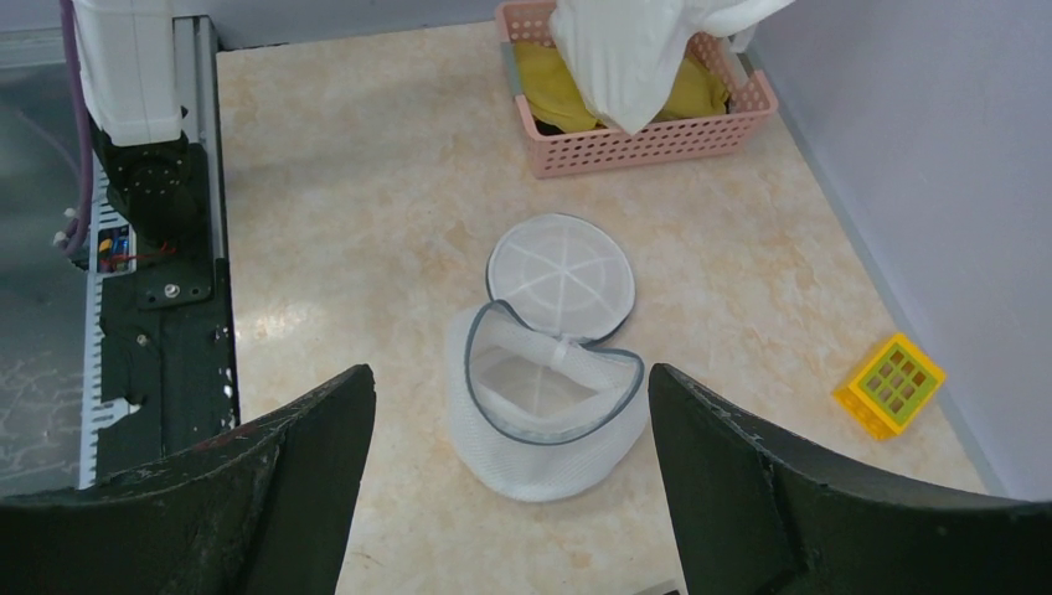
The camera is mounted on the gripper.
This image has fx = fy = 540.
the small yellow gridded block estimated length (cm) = 10.2
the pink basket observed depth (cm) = 63.1
